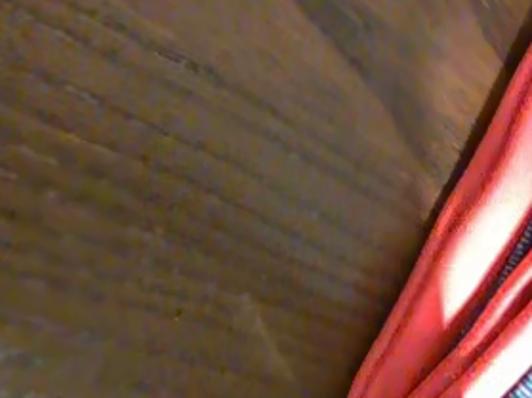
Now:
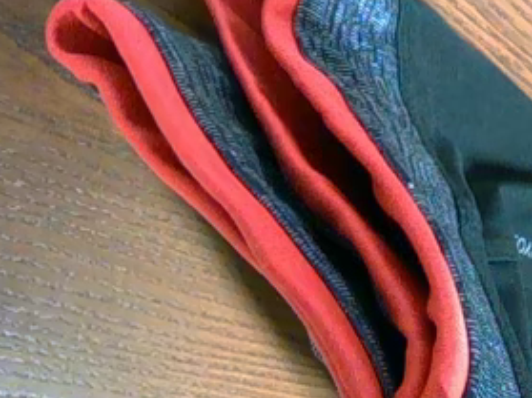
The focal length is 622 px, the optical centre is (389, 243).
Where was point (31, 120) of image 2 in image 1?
[206, 88]
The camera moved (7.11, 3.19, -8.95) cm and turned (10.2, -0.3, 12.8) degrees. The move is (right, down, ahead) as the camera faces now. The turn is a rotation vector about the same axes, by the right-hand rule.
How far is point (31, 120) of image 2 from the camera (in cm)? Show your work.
Same point in image 1: (206, 88)
Lens distortion: small
Corrected for the turn = (206, 88) rotated by (-10.2, 0.3, -12.8) degrees = (197, 244)
Shift in x = 197 − 31 = 166 px
Pixels from centre = 197 − 389 = -192 px
Depth = (focal length × move right − pixels from centre × move ahead) ÷ shift = (622 × 7.11 − (-192) × (-8.95)) ÷ 166 = (4422.42 − 1718.4) ÷ 166 = 2704.02 ÷ 166 = 16.3 cm
